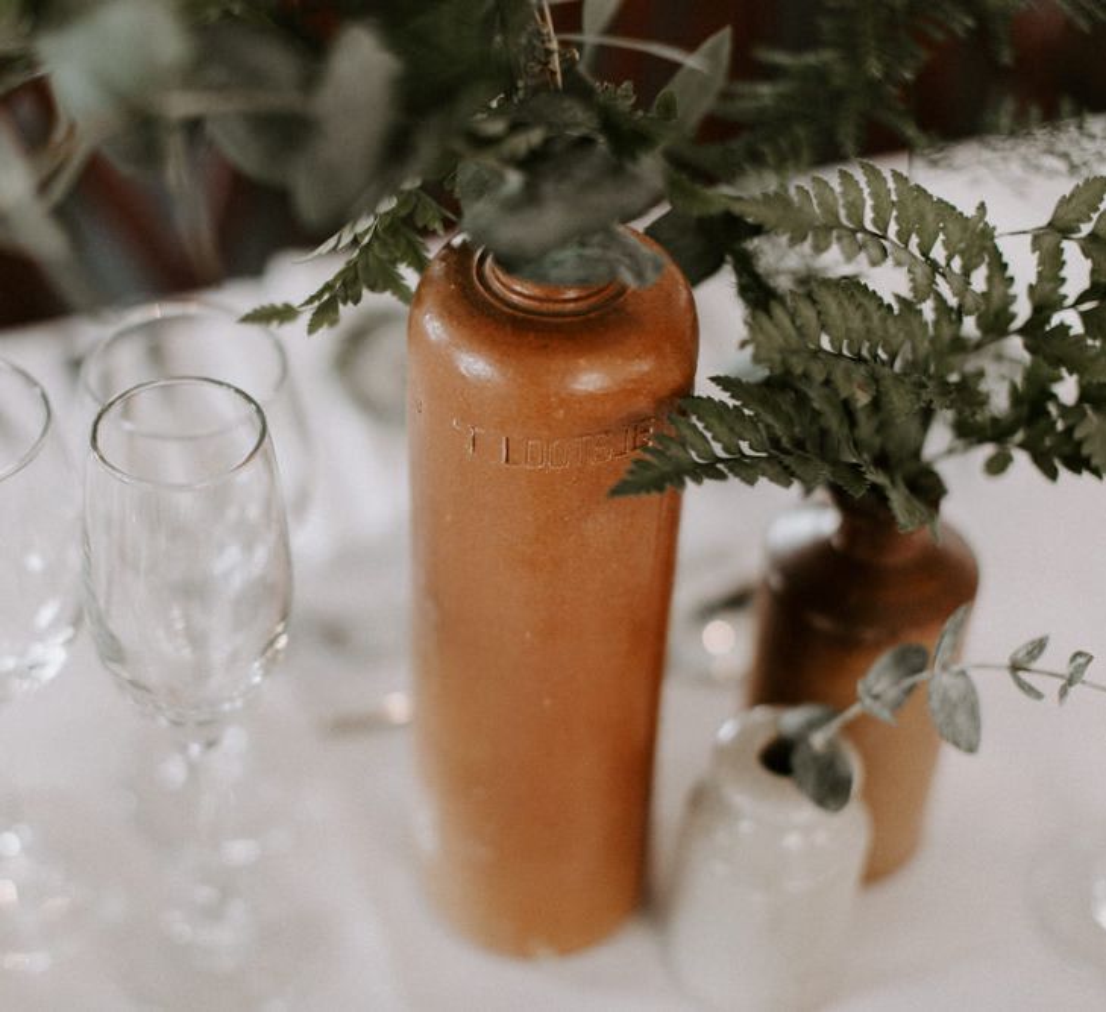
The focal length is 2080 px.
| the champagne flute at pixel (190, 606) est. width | 6.5 centimetres |
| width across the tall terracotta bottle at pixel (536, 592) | 7.8 centimetres |
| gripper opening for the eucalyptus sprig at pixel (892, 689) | 3.8 centimetres |
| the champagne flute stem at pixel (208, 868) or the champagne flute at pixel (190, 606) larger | The champagne flute |
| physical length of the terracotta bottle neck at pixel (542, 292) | 4.1 centimetres |
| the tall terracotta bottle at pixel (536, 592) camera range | 62.9 centimetres |
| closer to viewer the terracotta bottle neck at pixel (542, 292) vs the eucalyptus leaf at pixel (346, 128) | The eucalyptus leaf |
